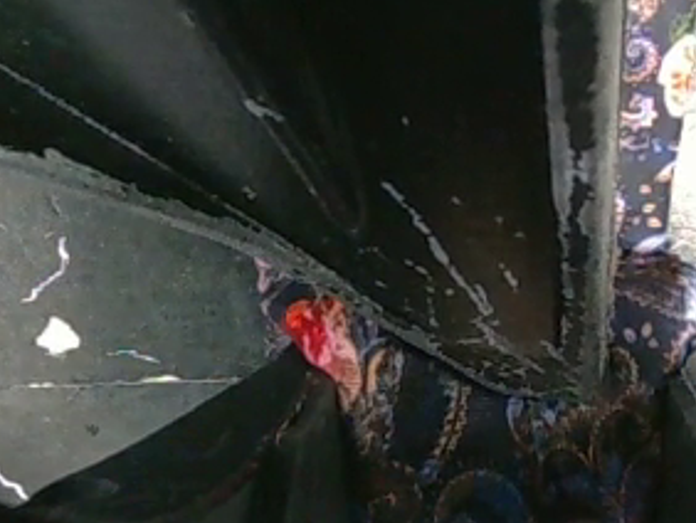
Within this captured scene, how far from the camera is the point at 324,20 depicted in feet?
0.207

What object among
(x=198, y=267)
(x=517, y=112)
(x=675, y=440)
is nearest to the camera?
(x=517, y=112)

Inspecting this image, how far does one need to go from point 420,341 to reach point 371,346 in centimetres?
1.9

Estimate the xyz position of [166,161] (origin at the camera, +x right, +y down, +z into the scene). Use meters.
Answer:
(-0.015, -0.008, 0.084)

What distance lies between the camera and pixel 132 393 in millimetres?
171

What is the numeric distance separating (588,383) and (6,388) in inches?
4.28

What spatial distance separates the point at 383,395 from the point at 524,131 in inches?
2.04

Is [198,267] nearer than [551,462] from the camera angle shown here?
No

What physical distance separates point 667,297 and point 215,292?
0.254 feet

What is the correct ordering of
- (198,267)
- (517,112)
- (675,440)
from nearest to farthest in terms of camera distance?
(517,112)
(675,440)
(198,267)

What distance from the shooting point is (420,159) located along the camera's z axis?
7.3cm

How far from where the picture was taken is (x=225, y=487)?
78 millimetres

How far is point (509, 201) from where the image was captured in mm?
74

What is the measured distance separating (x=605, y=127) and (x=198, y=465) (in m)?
0.047

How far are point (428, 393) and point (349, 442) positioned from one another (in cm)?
1.0

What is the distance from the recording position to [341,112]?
0.234 ft

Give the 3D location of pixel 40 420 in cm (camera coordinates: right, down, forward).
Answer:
(-5.0, 2.6, 17.5)

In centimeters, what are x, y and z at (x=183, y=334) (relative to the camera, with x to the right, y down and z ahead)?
(-2.6, 1.2, 16.4)

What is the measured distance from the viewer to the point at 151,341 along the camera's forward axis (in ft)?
0.543

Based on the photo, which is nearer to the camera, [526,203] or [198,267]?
[526,203]

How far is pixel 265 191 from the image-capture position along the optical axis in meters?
0.084

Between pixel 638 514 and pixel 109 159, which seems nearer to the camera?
pixel 109 159

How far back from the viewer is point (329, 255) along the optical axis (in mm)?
89
